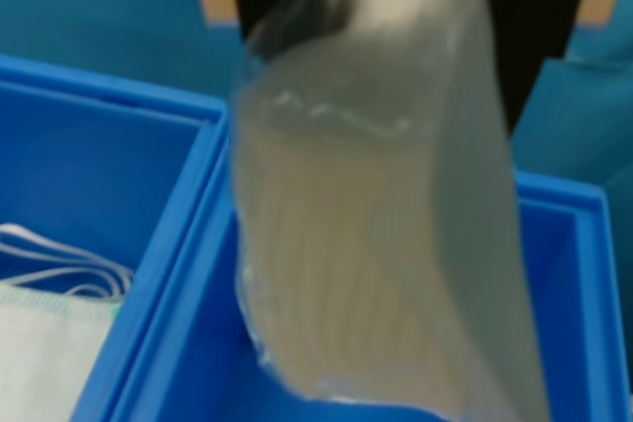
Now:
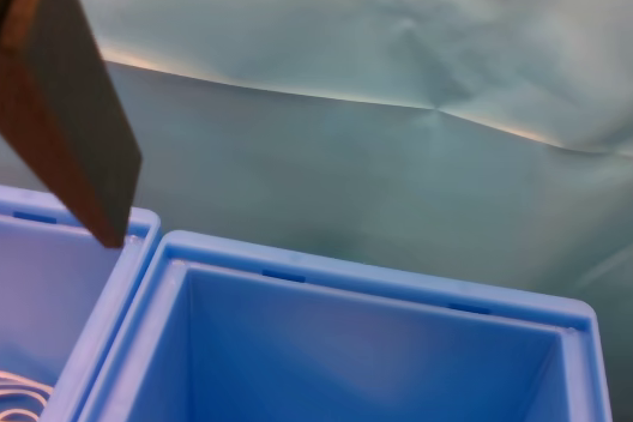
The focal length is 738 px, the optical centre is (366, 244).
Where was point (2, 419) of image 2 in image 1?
[75, 292]
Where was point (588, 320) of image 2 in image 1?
[598, 201]
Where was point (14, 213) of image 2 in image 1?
[102, 98]
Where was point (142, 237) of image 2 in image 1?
[214, 123]
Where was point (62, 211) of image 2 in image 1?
[146, 96]
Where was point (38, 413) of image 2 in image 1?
[111, 290]
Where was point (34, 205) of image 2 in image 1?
[120, 90]
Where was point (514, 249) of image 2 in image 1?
[530, 162]
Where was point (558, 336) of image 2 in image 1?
[575, 216]
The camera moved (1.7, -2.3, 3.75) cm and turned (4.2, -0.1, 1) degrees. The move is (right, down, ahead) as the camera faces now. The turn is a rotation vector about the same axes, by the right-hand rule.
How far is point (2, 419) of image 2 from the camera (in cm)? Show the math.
Match in image 1: (75, 292)
Lens distortion: small
Without the rotation = (75, 292) rotated by (-4.2, 0.1, -1) degrees = (76, 352)
Shift in x = 76 − 2 = 74 px
Pixels from centre = 76 − 366 = -290 px
Depth = (focal length × move right − pixels from centre × move ahead) ÷ shift = (738 × 1.7 − (-290) × 3.75) ÷ 74 = (1254.6 − (-1087.5)) ÷ 74 = 2342.1 ÷ 74 = 31.6 cm
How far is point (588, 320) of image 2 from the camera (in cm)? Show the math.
Match in image 1: (598, 201)
Lens distortion: small
Without the rotation = (598, 201) rotated by (-4.2, 0.1, -1) degrees = (599, 251)
Shift in y = 251 − 320 = -69 px
Pixels from centre = 251 − 244 = 7 px
Depth = (focal length × move down − pixels from centre × move ahead) ÷ shift = (738 × (-2.3) − 7 × 3.75) ÷ (-69) = (-1697.4 − 26.25) ÷ (-69) = -1723.65 ÷ (-69) = 25.0 cm
